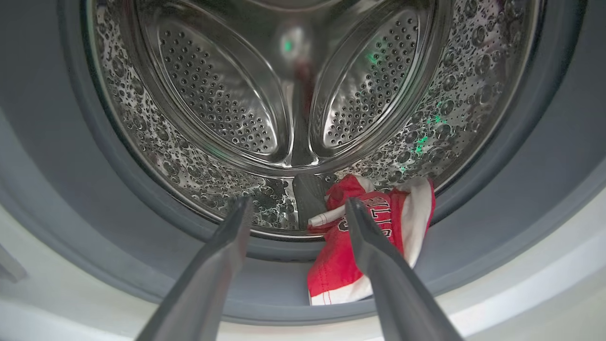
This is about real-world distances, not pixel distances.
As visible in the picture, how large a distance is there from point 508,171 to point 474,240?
0.057 meters

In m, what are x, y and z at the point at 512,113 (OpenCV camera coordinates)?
(0.157, -0.040, 0.165)

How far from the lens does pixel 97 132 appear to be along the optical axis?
114 mm

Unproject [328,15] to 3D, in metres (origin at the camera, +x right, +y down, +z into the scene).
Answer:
(0.037, -0.214, 0.320)

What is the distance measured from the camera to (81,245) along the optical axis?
0.306ft

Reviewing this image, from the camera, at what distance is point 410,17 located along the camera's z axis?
1.121 ft

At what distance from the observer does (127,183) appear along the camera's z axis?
0.433 ft

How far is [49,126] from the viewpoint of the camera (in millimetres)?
79

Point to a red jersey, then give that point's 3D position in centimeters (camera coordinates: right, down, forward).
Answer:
(331, 277), at (2.3, 8.7, 18.0)

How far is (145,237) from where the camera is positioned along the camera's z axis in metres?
0.123

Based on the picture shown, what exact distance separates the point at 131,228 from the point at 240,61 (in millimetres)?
312

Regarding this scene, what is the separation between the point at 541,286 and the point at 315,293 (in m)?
0.196

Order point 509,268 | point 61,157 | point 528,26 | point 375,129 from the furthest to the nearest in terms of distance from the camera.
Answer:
point 375,129 > point 509,268 > point 528,26 > point 61,157

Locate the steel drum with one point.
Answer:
(213,104)

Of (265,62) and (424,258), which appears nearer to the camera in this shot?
(424,258)

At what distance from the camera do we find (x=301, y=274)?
0.189 meters

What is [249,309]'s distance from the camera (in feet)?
0.496

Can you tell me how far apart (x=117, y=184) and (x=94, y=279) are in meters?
0.046

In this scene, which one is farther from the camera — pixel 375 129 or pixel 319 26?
pixel 375 129
